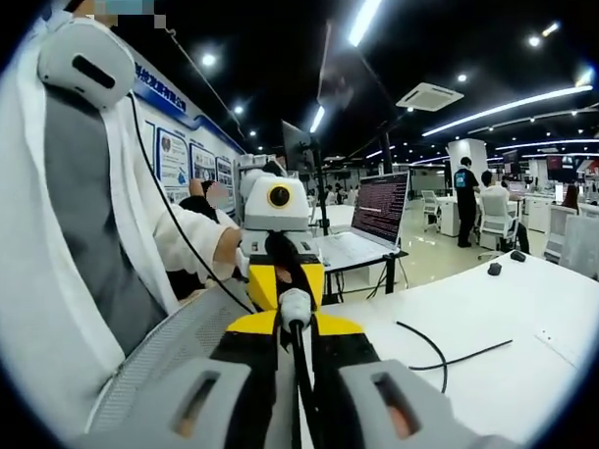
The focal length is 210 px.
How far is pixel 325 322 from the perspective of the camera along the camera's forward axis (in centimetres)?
9.7

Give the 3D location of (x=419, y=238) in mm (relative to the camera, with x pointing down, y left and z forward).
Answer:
(289, -2376, 3594)

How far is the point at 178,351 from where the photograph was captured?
17.6 centimetres

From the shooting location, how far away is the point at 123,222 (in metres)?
0.176

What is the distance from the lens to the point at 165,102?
167.2 cm

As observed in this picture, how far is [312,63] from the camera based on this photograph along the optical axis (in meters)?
2.181

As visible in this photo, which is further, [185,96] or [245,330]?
[185,96]

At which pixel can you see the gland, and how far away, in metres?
(294, 305), 0.122 metres

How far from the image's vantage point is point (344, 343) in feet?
0.247

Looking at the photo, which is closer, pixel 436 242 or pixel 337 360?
pixel 337 360

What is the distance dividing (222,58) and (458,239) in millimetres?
4848

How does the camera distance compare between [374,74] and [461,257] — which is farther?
[461,257]

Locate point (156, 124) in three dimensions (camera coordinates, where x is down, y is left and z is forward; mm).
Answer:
(-1045, 1491, 1587)

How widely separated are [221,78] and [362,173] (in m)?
3.493

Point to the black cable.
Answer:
(300, 374)

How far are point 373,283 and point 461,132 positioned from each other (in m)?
5.272

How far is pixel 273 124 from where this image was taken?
4204 millimetres

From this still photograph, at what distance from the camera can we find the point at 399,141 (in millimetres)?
4838

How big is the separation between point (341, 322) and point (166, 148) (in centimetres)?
237.5
